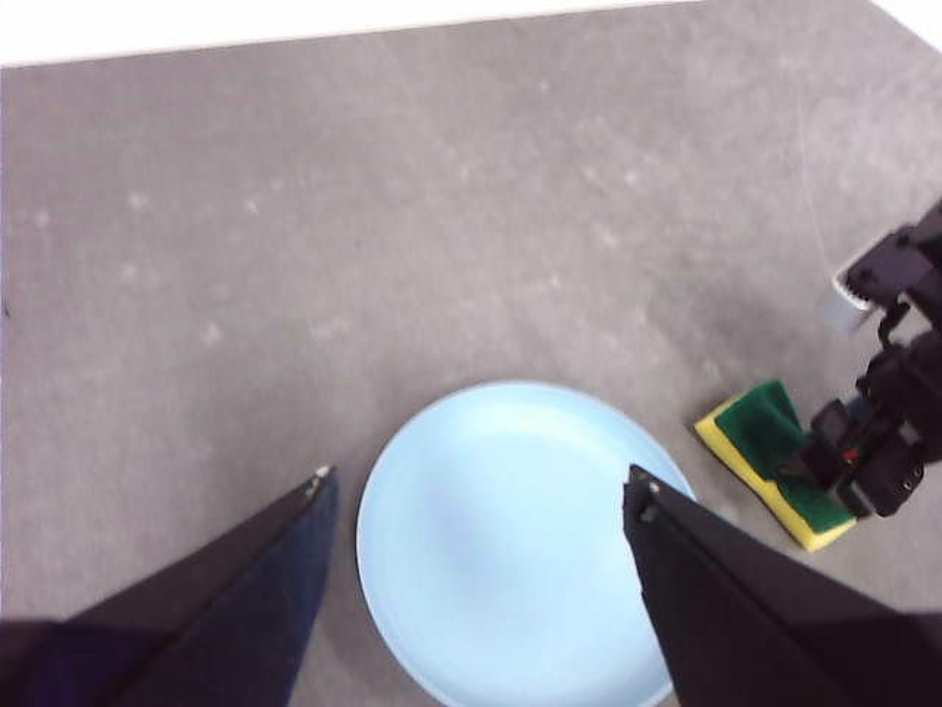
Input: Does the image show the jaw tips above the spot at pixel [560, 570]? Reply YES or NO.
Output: YES.
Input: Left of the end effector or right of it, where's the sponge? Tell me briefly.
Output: I'm going with right.
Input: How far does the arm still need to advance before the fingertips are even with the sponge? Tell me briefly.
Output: Roughly 27.3 cm.
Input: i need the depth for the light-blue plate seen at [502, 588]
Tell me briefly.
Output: Looks like 37.9 cm.
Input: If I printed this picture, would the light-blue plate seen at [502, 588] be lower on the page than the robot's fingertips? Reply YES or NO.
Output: YES.
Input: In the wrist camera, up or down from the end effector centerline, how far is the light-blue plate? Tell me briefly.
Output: Moving 18.5 cm down aligns it.
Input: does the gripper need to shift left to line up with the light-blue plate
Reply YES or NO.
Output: NO
